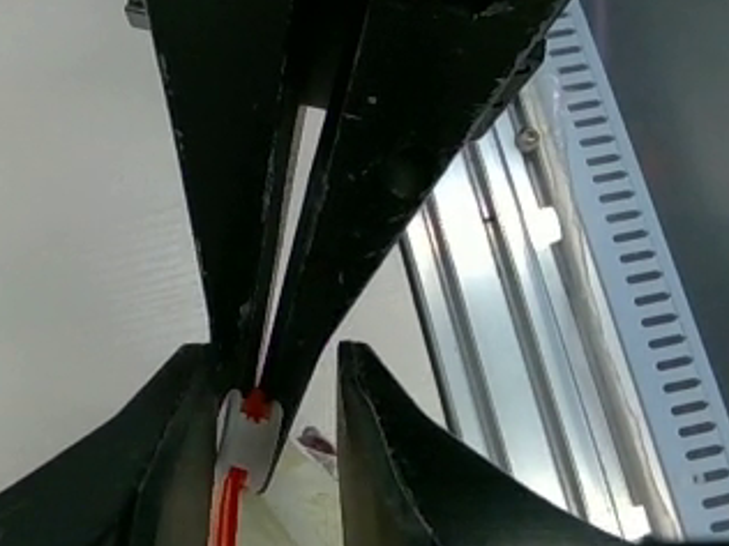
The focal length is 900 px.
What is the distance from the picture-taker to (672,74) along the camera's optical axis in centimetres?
50.1

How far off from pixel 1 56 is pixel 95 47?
50mm

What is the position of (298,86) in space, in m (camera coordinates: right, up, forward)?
(-0.010, 0.027, 0.127)

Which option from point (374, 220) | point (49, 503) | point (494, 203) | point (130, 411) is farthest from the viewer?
point (494, 203)

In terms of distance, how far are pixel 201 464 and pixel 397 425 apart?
3.0cm

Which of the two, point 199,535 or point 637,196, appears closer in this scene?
point 199,535

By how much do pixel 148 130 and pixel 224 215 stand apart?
33.8 cm

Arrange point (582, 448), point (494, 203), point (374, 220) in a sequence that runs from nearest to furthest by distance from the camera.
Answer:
point (374, 220) → point (582, 448) → point (494, 203)

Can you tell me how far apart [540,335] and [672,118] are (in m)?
0.143

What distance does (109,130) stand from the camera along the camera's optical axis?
45.4cm

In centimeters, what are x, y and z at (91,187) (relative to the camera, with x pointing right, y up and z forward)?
(-13.8, 4.3, 44.4)

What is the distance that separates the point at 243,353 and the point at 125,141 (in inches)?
12.94

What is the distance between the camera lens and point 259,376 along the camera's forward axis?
0.512 feet

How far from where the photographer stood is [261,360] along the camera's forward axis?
155mm

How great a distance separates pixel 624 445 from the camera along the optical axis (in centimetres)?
44.0

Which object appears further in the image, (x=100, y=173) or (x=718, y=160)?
(x=718, y=160)

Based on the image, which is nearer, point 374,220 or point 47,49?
point 374,220

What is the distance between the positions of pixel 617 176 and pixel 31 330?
0.305 metres

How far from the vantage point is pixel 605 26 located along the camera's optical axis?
50.6 cm

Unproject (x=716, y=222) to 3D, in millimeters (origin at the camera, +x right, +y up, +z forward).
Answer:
(178, 26, 480)

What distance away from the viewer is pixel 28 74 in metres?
0.457

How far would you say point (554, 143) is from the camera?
1.572 feet

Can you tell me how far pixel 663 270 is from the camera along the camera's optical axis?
1.531 ft
